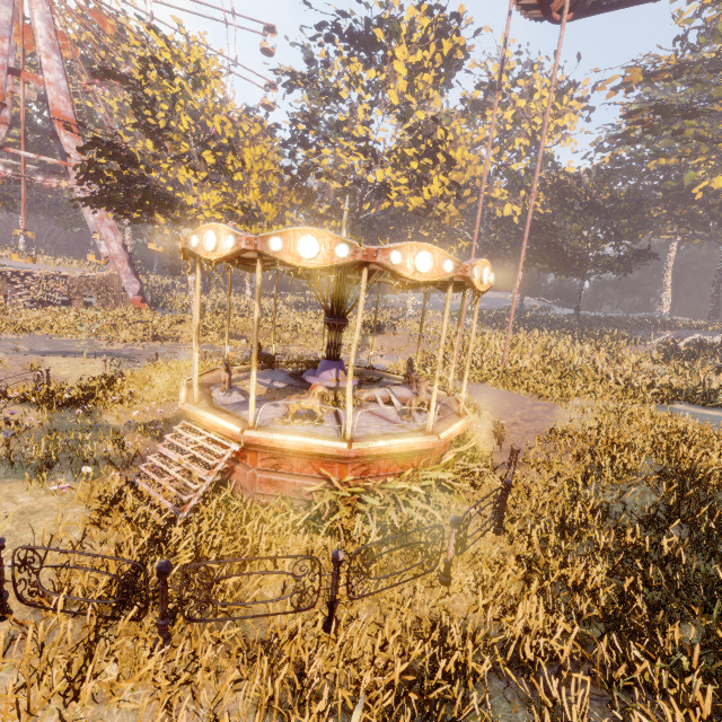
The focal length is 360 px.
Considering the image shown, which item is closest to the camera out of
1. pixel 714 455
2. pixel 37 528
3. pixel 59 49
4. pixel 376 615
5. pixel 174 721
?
pixel 174 721

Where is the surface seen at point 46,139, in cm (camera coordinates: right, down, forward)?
(-4773, -3368, 5484)

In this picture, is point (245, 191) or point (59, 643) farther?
point (245, 191)

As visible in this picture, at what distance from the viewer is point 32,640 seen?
3.97m

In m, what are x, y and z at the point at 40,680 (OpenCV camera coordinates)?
(-3.23, 3.22, 3.63)

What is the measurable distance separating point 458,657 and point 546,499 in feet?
14.1

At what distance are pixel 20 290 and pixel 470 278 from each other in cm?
3904

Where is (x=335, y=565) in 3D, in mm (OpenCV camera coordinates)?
(-319, 2572, 4535)

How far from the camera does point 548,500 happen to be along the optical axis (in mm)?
7844

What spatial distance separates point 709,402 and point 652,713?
579 inches

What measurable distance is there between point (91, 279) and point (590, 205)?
50.1 meters

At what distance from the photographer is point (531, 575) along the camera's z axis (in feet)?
19.5

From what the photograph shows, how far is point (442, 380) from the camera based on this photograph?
16812mm

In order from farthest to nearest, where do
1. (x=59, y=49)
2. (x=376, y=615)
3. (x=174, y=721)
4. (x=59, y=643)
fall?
(x=59, y=49) > (x=376, y=615) > (x=59, y=643) > (x=174, y=721)

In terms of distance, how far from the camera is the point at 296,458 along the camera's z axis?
285 inches

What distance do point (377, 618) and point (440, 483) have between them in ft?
12.2

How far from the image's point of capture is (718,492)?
7238 millimetres

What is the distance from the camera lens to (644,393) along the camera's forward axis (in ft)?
45.3

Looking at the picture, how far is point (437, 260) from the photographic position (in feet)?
21.7

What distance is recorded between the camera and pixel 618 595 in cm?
563

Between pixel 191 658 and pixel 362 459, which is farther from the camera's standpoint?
pixel 362 459

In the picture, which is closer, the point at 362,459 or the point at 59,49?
the point at 362,459

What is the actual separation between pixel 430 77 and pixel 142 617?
43.9 m
